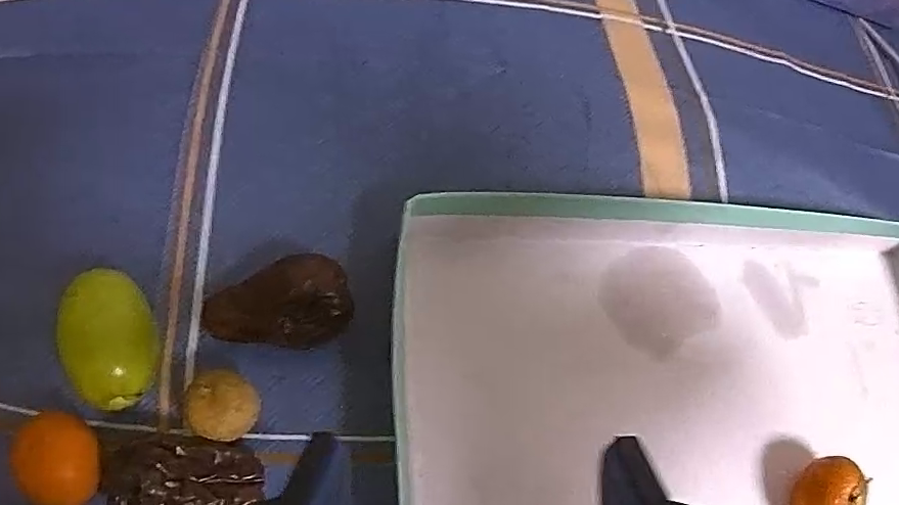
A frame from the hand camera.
<question>What's the minimum gripper opening that fits around the brown wrinkled fruit at pixel <295, 303> (inches)? Digits only.</question>
<answer>1.2</answer>
<question>Give me the depth of the brown wrinkled fruit at pixel <295, 303>. (in inches) Digits only.</question>
<answer>8.2</answer>
